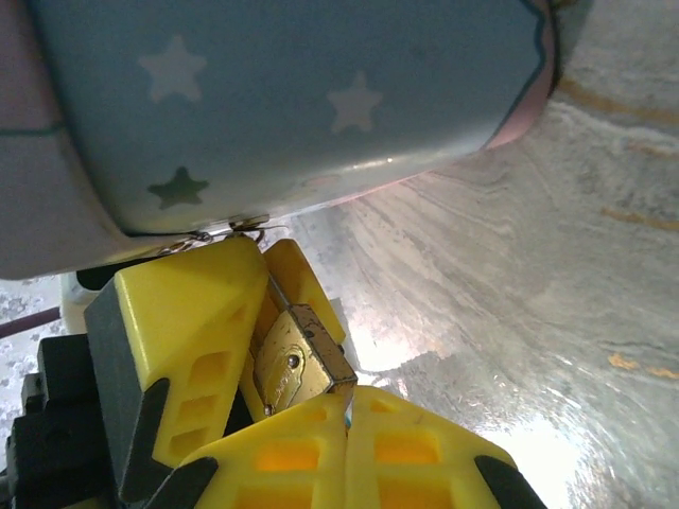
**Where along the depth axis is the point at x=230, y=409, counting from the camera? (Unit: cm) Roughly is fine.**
I'd estimate 11cm.

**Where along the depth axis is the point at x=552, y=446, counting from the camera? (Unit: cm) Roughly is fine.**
I'd estimate 8cm.

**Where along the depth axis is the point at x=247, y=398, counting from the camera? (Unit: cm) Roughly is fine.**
I'd estimate 12cm.

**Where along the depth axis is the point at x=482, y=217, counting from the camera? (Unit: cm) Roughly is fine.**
I'd estimate 8cm.

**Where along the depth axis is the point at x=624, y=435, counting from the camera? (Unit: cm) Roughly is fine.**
I'd estimate 6cm.

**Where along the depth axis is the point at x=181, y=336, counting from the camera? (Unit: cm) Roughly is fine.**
I'd estimate 10cm.

